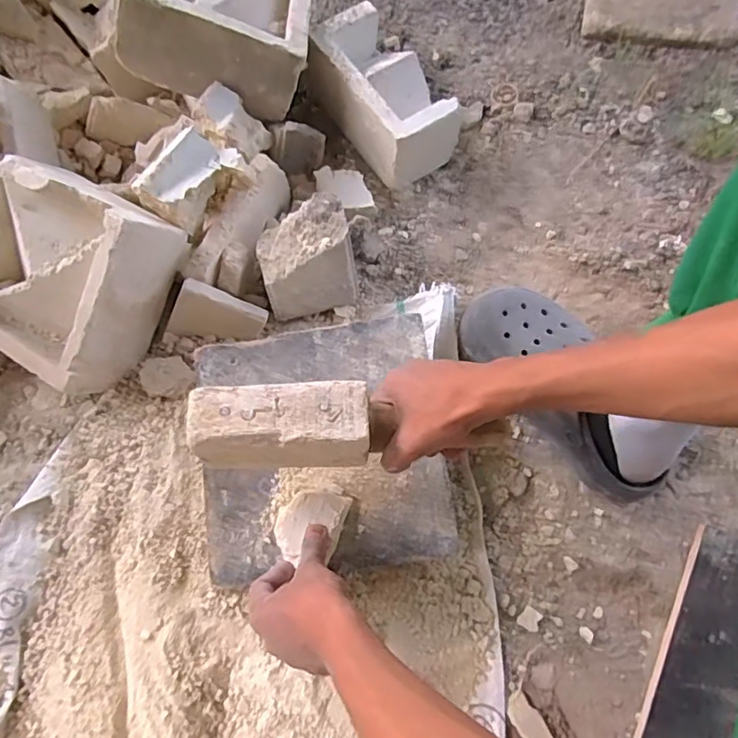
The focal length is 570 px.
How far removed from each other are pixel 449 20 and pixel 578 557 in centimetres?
74.2

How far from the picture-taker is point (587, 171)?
0.741 m

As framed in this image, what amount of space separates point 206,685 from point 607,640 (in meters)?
0.400

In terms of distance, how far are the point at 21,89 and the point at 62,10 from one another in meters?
0.188

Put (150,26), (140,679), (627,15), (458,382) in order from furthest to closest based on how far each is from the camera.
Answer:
(627,15), (150,26), (140,679), (458,382)

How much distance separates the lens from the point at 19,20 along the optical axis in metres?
0.765

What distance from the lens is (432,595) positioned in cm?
56.6

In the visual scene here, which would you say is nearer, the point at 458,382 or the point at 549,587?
the point at 458,382

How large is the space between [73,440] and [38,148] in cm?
35.4

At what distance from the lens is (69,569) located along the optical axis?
572 mm

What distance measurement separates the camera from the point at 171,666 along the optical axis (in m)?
0.510

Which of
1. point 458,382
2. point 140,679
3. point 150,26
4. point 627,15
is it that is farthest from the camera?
point 627,15

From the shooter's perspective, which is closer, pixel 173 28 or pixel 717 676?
pixel 717 676

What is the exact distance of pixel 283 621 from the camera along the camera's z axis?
0.422 m

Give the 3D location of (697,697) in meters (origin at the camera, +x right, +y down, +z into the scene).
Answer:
(0.261, 0.261, 0.449)

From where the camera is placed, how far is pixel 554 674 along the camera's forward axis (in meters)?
0.571

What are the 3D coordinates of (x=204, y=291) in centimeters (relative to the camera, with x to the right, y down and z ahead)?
(-18.1, -8.5, 62.3)

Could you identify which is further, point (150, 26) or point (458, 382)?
point (150, 26)

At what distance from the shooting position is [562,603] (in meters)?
0.594

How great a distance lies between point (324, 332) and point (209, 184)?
0.217 m

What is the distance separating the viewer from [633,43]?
2.488 ft

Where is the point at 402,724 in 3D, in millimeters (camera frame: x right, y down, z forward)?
(18, 191, 304)

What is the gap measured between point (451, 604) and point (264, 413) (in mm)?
301
